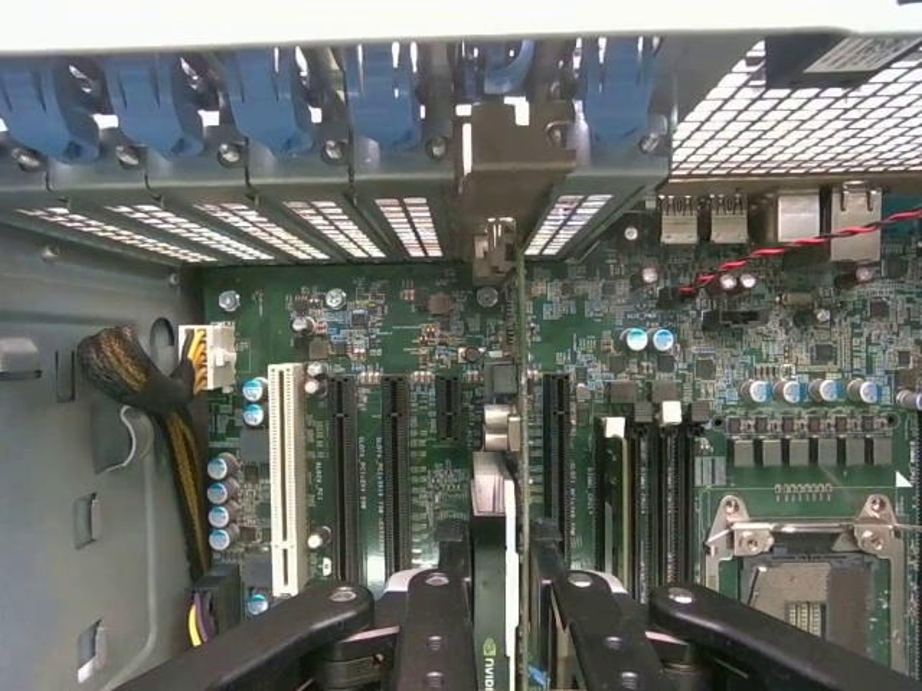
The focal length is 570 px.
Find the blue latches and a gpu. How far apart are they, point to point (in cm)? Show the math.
Blue latches: at (383, 94), depth ≈ 9.5 cm
Gpu: at (491, 556), depth ≈ 13.7 cm
Difference in the image plane ≈ 9.5 cm
Depth difference = 13.7 - 9.5 = 4.2 cm
Distance = sqrt(difference in the image plane^2 + depth difference^2) = sqrt(9.5^2 + 4.2^2) = 10.4 cm
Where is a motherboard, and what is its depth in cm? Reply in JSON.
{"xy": [418, 323], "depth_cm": 21.6}
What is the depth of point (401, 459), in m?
0.215
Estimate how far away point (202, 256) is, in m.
0.193
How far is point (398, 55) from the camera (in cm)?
9.5
